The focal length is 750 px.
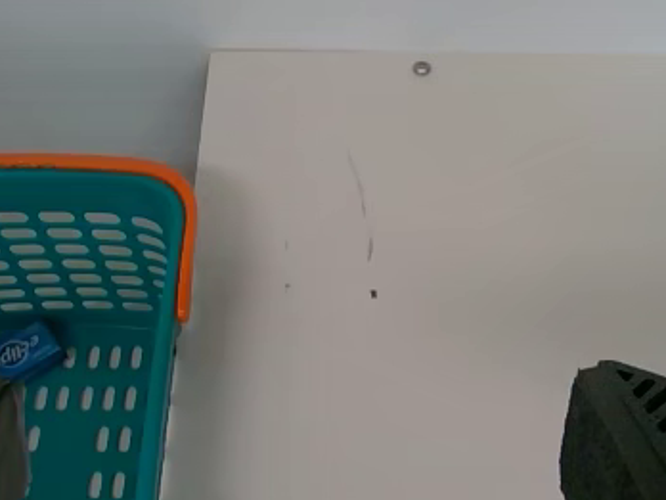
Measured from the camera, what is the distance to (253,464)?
1.446 feet

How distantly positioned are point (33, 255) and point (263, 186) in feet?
0.610

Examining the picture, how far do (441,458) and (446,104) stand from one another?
28.0 centimetres

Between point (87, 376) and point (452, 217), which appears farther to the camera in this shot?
point (87, 376)

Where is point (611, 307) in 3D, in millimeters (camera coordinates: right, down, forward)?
(186, 39, 494)

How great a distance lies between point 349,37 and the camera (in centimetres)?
60.3

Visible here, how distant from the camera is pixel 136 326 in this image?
639 millimetres

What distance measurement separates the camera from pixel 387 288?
1.653ft

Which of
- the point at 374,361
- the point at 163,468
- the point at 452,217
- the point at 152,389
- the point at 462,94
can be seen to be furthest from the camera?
the point at 462,94

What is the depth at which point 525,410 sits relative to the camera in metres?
0.457

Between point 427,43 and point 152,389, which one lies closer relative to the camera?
point 152,389

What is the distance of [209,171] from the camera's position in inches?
21.92

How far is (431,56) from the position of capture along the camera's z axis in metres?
0.614

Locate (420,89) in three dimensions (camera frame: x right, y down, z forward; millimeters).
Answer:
(68, -125, 596)

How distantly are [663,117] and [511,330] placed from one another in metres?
0.226

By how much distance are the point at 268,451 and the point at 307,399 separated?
0.040 m

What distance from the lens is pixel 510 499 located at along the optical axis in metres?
0.428

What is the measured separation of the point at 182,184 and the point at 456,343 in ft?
0.663

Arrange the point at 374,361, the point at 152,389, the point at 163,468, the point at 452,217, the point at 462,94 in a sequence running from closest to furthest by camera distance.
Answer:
the point at 152,389 < the point at 163,468 < the point at 374,361 < the point at 452,217 < the point at 462,94

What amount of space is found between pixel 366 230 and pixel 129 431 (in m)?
0.255

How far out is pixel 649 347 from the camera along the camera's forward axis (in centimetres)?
47.9

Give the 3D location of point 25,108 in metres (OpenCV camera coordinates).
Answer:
(-0.268, -0.123, 0.667)

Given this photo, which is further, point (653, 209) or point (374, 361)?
point (653, 209)
